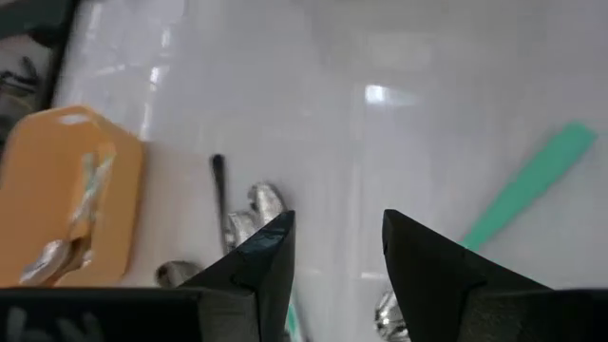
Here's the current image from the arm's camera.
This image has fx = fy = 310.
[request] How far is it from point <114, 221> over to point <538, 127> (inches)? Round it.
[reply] 16
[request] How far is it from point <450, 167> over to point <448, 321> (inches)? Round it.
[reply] 8
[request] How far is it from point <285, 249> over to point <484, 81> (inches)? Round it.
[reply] 9
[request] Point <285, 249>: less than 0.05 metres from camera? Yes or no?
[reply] No
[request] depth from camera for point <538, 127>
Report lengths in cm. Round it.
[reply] 22
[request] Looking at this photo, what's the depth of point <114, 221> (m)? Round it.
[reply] 0.33
